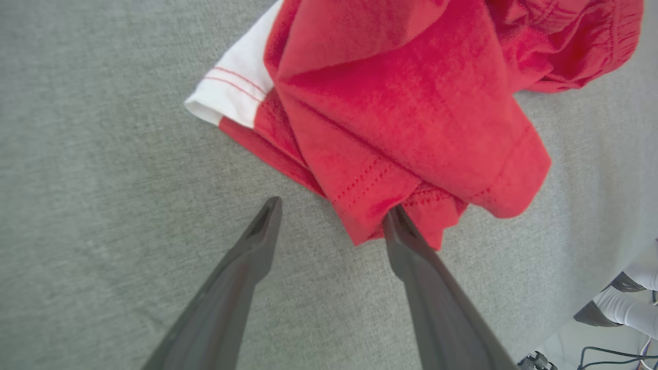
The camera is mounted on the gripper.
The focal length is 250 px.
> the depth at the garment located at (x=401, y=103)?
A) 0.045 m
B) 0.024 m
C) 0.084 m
C
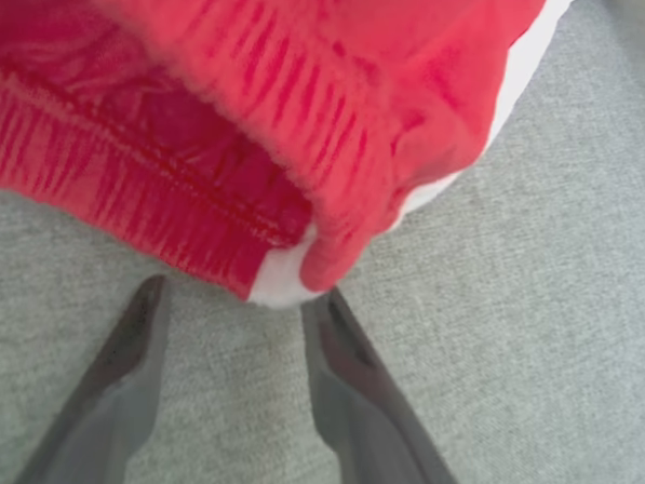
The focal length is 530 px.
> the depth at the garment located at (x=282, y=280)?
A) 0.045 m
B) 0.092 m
B
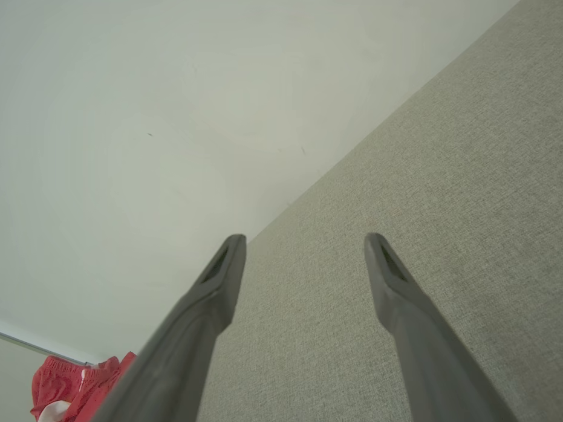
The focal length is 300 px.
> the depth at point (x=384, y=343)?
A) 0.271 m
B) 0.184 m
B
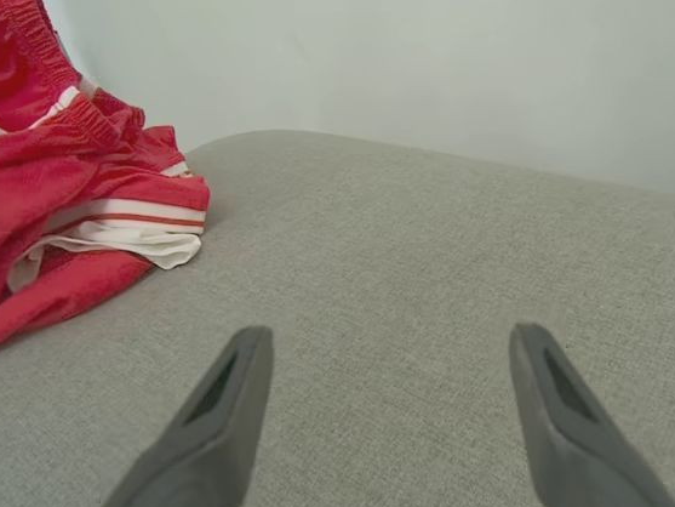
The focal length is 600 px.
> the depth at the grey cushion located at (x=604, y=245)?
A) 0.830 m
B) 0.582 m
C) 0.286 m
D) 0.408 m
C
